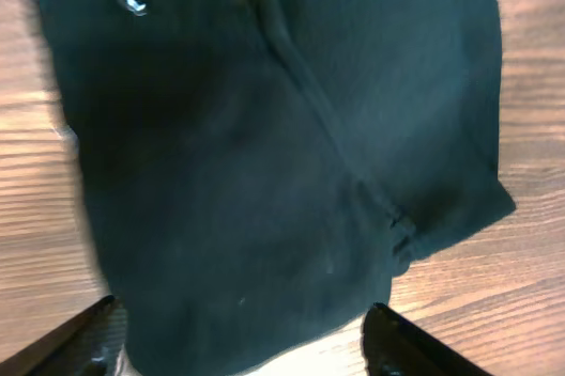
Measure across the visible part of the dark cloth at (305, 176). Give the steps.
Actual span ≈ 24.4 cm
Edge pixels: (83, 195), (498, 161)
Span in the image = √((498 - 83)² + (195 - 161)²) = 416 px
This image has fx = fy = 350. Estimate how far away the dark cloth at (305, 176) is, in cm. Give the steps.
Depth = focal length · actual span / span in the image = 350 · 24.4 / 416 = 20.5 cm
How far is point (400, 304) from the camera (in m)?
0.24
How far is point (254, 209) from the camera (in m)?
0.20
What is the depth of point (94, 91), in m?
0.16
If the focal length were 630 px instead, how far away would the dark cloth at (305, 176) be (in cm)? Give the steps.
Depth = focal length · actual span / span in the image = 630 · 24.4 / 416 = 37.0 cm
